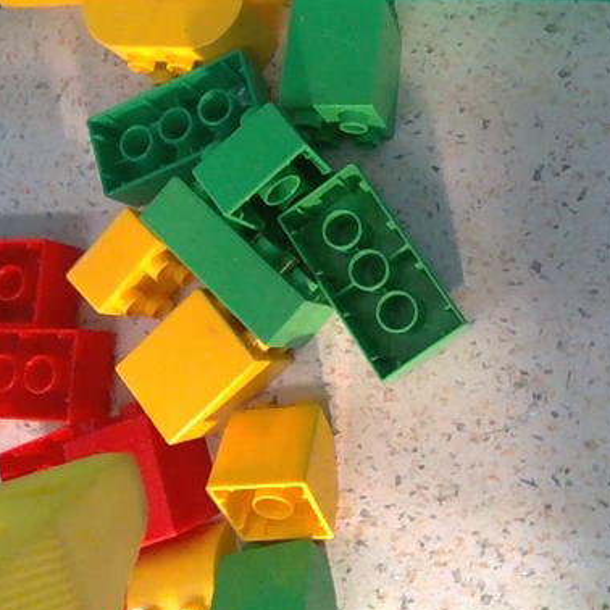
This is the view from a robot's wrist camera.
1. Sorting by position in the frame with the highest in the image listed first, which of the yellow brick at pixel (125, 276) or the yellow lego at pixel (273, 483) comes first?
the yellow brick
2. A scan reads the image's pixels row by row starting from the top. Which does it reach first, the yellow brick at pixel (125, 276) or the yellow lego at pixel (273, 483)?
the yellow brick
3. Suppose the image is cut in two down the middle and only the left piece is saved. Is the yellow brick at pixel (125, 276) in the saved piece?
yes
4. To get the yellow brick at pixel (125, 276) out of the picture by the shortest sideways route, do I slide it left or right?
left
